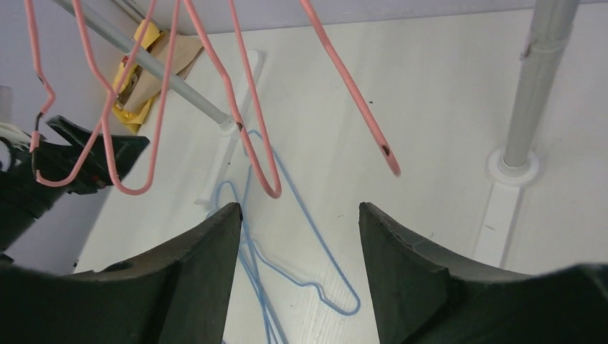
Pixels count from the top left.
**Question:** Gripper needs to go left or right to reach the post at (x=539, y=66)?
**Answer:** Right.

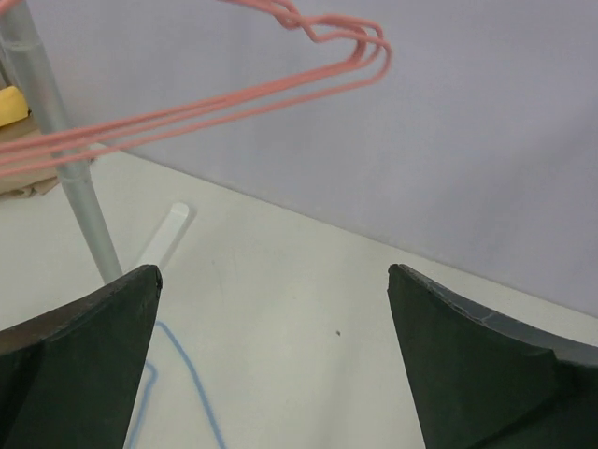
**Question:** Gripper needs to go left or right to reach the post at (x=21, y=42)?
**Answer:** Left.

